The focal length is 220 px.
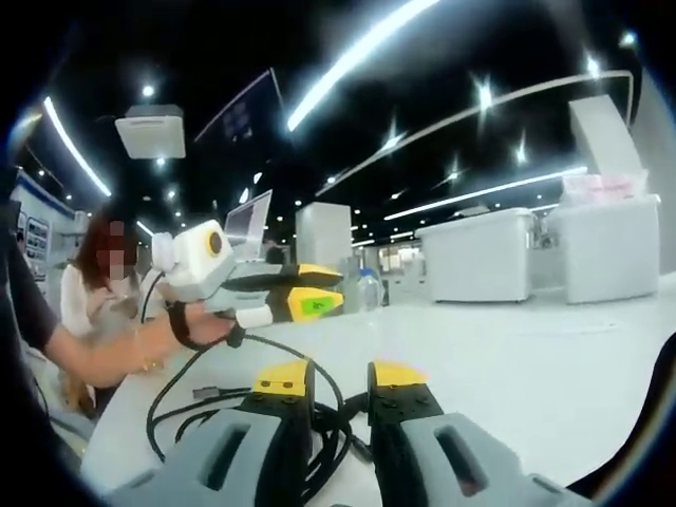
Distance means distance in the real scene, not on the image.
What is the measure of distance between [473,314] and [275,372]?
0.573 metres

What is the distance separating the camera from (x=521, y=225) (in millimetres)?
494

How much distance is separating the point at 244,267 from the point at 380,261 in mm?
4874

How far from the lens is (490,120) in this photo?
2.372 meters

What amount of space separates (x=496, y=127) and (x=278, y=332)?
381.4 cm

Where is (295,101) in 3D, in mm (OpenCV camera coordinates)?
(-632, -1837, 2192)

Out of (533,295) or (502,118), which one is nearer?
(533,295)

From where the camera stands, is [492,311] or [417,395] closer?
[417,395]

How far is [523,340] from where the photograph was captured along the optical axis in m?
0.263

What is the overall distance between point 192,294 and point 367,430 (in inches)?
7.98

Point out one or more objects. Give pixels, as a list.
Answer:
- black cable (331, 420)

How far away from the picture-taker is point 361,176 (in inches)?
174.78

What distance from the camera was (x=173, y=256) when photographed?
167mm

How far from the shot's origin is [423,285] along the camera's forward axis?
2.729 meters

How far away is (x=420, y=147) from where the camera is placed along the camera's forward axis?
3.384 metres

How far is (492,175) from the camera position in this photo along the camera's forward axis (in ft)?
12.532

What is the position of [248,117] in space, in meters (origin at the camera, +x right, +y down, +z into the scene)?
(-0.364, -0.503, 0.655)

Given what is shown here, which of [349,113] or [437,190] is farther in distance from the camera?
[437,190]
